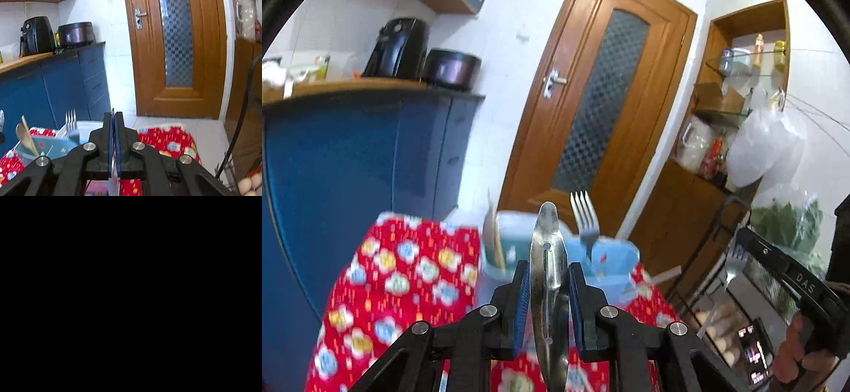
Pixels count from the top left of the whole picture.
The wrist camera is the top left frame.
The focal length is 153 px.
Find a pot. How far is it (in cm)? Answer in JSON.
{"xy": [76, 33], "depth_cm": 121.3}
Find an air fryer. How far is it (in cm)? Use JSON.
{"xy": [36, 36], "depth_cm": 94.8}
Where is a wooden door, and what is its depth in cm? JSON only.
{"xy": [171, 17], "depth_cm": 113.1}
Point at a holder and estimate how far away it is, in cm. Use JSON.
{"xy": [46, 146], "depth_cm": 27.9}
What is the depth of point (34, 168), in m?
0.057
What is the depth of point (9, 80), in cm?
61.9
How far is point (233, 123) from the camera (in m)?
0.856
